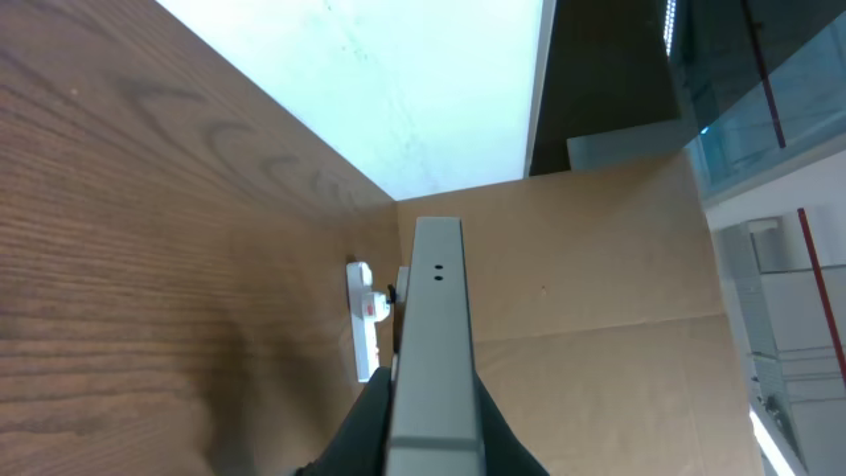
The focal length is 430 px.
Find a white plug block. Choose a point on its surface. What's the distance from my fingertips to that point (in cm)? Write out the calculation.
Where the fingertips would meet: at (422, 390), depth ≈ 9.5 cm
White plug block: at (368, 303), depth ≈ 73.4 cm
Ahead = object depth − fingertip depth = 73.4 − 9.5 = 63.9 cm
Right of the fingertips ≈ -9.9 cm
Down from the fingertips ≈ 7.7 cm
Distance = √(ahead² + right² + down²) = √(63.9² + (-9.9)² + 7.7²) = 65.1 cm
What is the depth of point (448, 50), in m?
0.527
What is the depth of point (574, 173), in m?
1.120
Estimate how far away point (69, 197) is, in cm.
27.8
